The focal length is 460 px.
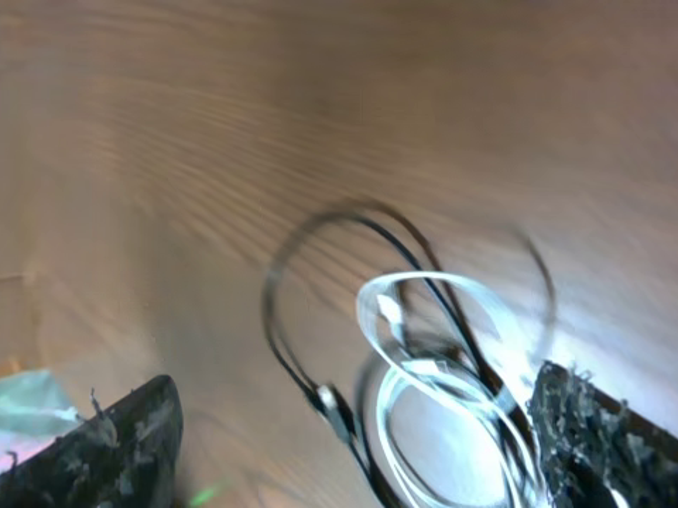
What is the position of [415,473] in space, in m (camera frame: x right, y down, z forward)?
(0.052, 0.147, 0.305)

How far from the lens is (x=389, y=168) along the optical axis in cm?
28.2

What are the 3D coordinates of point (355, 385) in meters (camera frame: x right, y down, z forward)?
(0.012, 0.095, 0.331)

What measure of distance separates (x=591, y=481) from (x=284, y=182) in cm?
30.1

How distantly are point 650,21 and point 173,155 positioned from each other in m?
0.401

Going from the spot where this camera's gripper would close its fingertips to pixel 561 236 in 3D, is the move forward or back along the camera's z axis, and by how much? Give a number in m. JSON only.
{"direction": "forward", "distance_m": 0.125}

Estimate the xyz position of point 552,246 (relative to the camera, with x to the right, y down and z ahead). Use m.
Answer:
(0.105, -0.004, 0.223)

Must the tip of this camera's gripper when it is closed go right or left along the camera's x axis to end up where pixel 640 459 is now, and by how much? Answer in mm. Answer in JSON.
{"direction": "right", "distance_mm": 40}

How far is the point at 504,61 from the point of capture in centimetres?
22.5

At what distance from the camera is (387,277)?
296mm

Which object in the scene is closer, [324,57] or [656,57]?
[656,57]

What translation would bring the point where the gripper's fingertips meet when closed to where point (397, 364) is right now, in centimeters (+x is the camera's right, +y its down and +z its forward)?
(3.8, 3.8, 20.6)

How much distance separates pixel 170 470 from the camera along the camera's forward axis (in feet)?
0.297

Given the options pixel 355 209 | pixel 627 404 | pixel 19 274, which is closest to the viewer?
pixel 627 404

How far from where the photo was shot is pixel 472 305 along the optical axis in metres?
0.257

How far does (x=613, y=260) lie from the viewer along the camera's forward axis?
20.6 cm

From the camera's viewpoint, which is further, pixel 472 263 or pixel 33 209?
pixel 33 209

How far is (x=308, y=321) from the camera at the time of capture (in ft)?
1.165

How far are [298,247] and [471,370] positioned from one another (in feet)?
0.508

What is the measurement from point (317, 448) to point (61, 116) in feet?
1.936

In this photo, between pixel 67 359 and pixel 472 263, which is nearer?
pixel 472 263

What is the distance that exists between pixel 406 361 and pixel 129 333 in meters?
0.447

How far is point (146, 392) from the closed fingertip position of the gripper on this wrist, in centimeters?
3.9

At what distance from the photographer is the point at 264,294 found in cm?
38.8

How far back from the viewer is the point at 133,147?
51.5 centimetres

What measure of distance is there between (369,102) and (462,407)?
19.4cm

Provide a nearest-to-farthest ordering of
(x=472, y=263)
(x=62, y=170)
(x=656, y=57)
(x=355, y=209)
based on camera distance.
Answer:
(x=656, y=57)
(x=472, y=263)
(x=355, y=209)
(x=62, y=170)
